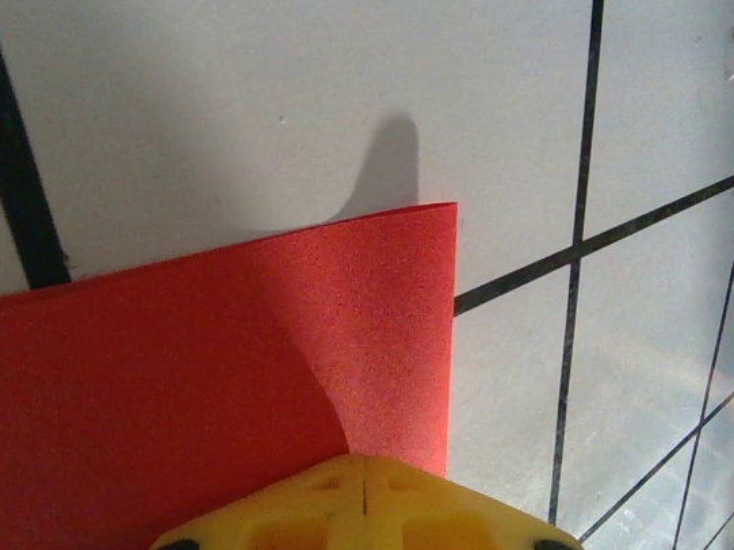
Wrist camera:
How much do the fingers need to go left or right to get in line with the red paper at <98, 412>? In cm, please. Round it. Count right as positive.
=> -3
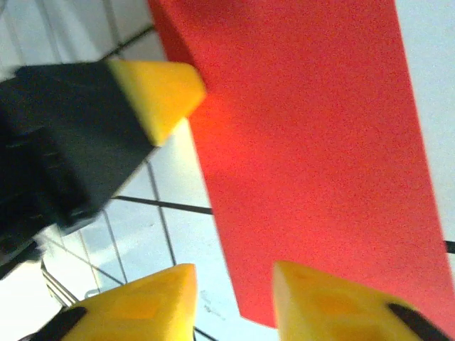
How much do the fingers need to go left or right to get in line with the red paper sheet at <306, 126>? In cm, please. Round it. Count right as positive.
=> 3
